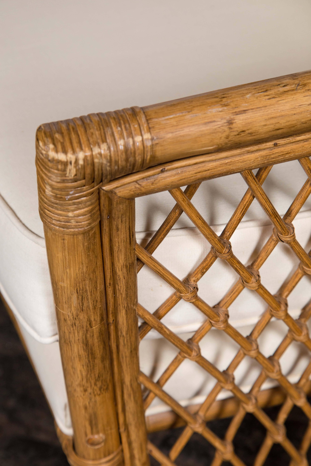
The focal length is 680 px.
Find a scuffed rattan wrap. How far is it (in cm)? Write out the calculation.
Location: (86, 163)
Opposite edges: (40, 216), (137, 106)
Size in pixels = √((137 − 40)² + (216 − 106)²) = 147 px
Actual size ≈ 9.1 cm
Distance from the camera = focal length × actual size ÷ size in pixels = 680 × 9.1 ÷ 147 = 42.1 cm
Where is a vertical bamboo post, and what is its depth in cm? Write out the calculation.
Location: (78, 288)
Opposite edges: (61, 123), (96, 465)
Size in pixels = √((96 − 61)² + (465 − 123)²) = 344 px
Actual size ≈ 24.9 cm
Distance from the camera = focal length × actual size ÷ size in pixels = 680 × 24.9 ÷ 344 = 49.2 cm
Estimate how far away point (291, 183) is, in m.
0.611
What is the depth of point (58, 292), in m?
0.495
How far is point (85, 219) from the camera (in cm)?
45.3
